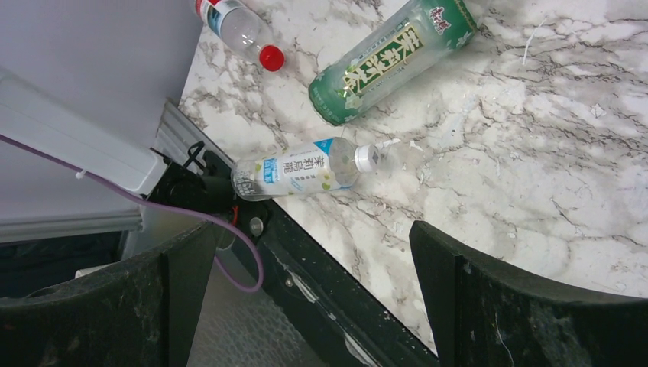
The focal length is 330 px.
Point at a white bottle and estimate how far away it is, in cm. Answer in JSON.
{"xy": [320, 166], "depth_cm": 36.6}
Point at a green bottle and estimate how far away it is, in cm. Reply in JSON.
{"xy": [432, 26], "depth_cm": 28.9}
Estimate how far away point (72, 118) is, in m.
0.34
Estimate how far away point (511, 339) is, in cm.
7.0
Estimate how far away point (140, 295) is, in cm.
8.8
